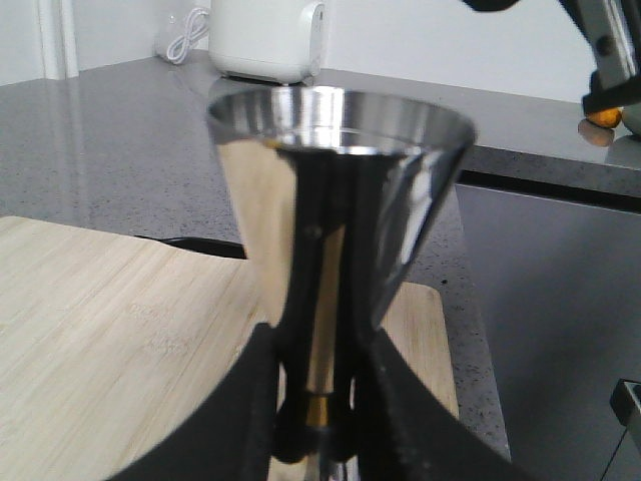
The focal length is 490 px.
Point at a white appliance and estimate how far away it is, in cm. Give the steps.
Location: (268, 37)
Opposite edges: (208, 42), (323, 42)
Apparent size = 323 − 208 = 115 px
True size ≈ 22.2 cm
Distance = focal length × true size / apparent size = 490 × 22.2 / 115 = 94.6 cm
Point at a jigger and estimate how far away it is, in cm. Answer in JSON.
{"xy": [341, 179], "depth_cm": 6.8}
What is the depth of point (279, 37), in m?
0.891
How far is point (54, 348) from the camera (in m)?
0.216
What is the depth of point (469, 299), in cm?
32.5
